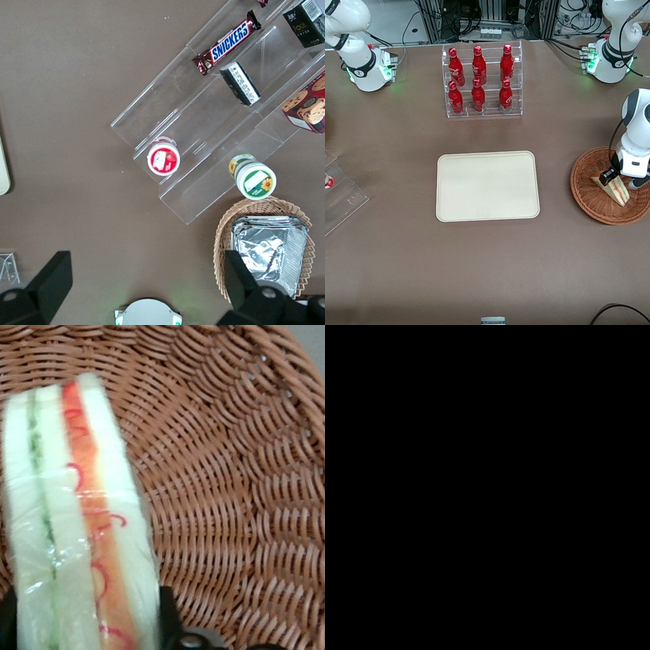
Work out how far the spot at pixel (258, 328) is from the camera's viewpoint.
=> 18.8 cm.
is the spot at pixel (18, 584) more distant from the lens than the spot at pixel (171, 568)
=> No.
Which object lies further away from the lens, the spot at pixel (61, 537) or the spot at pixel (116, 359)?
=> The spot at pixel (116, 359).
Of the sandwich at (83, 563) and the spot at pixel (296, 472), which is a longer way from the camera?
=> The spot at pixel (296, 472).
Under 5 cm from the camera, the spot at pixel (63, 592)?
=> No.
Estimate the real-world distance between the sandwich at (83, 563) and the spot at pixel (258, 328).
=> 13.0 cm.
